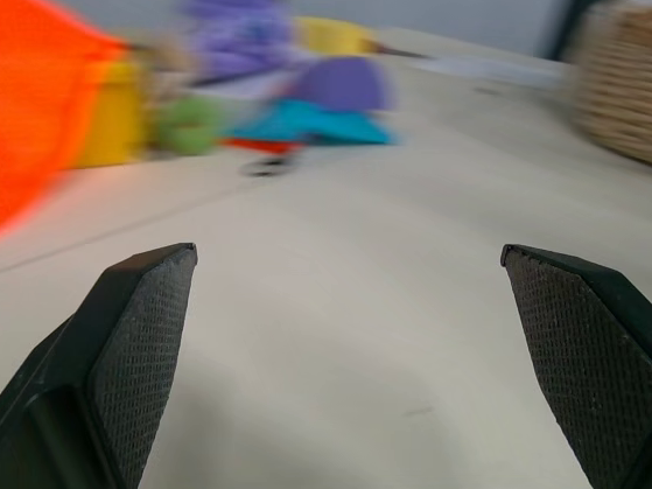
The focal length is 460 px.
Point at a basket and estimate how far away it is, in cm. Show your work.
Position in the image: (629, 84)
Endpoints: (628, 9), (628, 155)
Size in the image = 155 - 9 = 146 px
Real size ~ 11.4 cm
Distance = focal length * real size / size in the image = 460 * 11.4 / 146 = 35.9 cm
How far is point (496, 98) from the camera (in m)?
0.520
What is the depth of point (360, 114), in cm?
37.7
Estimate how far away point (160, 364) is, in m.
0.081
